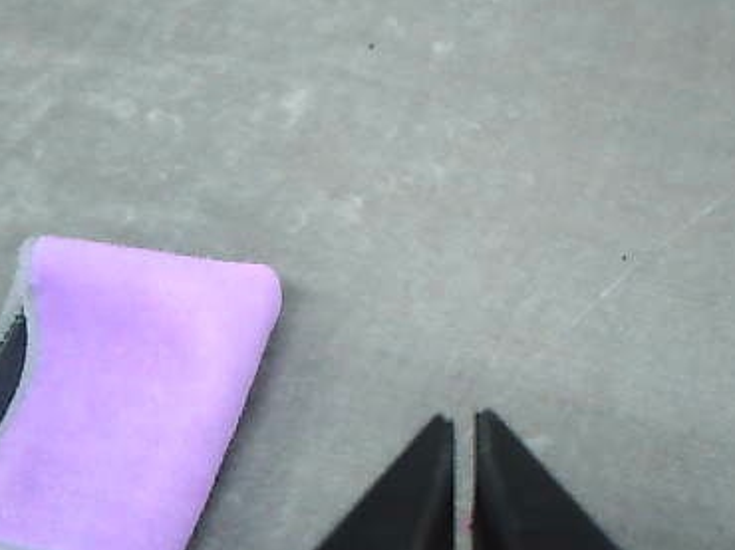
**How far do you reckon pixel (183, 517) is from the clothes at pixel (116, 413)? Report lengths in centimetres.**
My estimate is 5.2 centimetres.

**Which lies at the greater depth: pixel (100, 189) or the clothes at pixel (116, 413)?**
Pixel (100, 189), I'd say.

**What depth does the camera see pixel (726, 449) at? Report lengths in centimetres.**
Approximately 34.8 centimetres.

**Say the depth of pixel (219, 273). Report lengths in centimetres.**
It's roughly 37.5 centimetres from the lens.

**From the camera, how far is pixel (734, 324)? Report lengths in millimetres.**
It's about 378 millimetres away.

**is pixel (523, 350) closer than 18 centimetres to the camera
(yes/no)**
no

